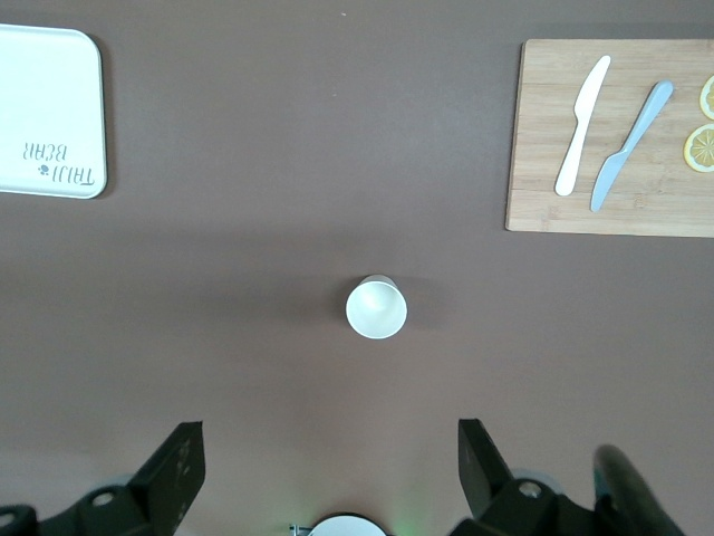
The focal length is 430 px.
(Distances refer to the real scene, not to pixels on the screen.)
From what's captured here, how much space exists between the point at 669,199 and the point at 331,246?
454 millimetres

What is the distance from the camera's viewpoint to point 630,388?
63.0cm

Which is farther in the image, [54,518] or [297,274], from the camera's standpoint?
[297,274]

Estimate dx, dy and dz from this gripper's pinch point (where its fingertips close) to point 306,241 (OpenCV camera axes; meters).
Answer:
(-0.065, -0.100, 0.451)

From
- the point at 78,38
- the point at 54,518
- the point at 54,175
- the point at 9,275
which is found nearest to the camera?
the point at 54,518

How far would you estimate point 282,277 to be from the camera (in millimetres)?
629

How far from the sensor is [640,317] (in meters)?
0.606

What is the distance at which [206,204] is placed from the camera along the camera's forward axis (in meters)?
0.613

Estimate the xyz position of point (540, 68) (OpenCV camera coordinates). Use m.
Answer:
(0.226, -0.252, 0.536)

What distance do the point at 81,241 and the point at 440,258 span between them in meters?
0.528

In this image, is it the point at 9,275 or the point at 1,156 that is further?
the point at 9,275

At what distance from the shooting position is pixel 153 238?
2.062 ft

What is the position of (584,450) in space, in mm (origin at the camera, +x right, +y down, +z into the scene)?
(344, 277, 657)

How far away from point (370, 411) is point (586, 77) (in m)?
0.546

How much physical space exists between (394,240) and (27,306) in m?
0.578

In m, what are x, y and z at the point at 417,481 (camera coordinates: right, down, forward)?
(0.093, 0.339, 0.688)

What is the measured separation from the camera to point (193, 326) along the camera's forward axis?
25.78 inches

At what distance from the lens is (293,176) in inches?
23.46

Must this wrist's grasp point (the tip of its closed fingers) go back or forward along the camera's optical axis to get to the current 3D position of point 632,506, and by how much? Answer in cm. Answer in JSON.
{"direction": "back", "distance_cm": 7.0}

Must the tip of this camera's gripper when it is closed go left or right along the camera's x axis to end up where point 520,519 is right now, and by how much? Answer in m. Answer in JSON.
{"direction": "right", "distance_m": 0.046}

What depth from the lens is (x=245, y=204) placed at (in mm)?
609

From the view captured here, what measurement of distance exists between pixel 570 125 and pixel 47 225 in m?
0.748

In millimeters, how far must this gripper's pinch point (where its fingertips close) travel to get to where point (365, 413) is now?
530

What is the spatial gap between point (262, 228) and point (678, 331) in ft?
1.997

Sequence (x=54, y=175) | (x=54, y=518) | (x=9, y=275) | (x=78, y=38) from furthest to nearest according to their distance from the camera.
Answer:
1. (x=9, y=275)
2. (x=54, y=175)
3. (x=78, y=38)
4. (x=54, y=518)

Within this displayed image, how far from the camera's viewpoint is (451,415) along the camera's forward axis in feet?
2.162

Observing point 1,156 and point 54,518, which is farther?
point 1,156
